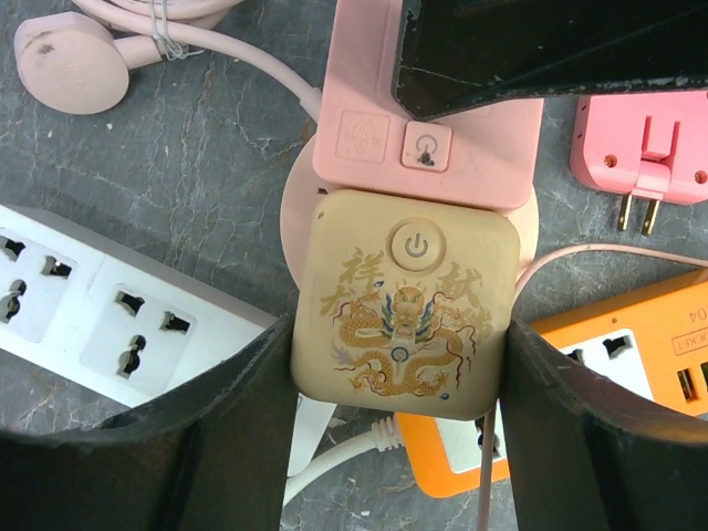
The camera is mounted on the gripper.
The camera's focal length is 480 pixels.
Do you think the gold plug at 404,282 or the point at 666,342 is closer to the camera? The gold plug at 404,282.
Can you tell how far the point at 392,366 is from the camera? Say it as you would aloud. Five inches.
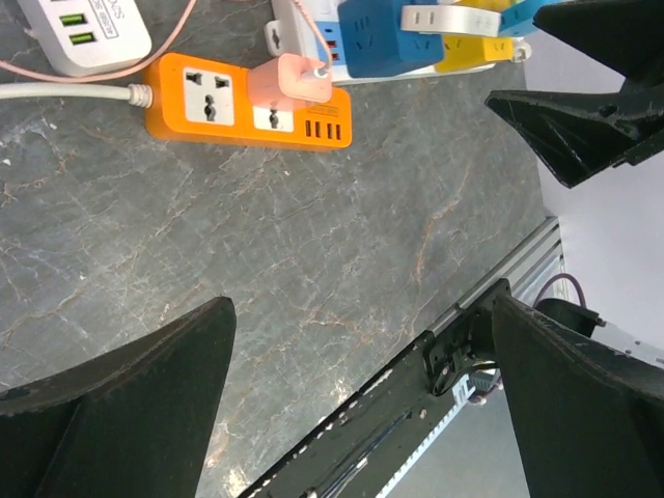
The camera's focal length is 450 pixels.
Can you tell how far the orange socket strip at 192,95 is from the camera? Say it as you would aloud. Twelve inches.
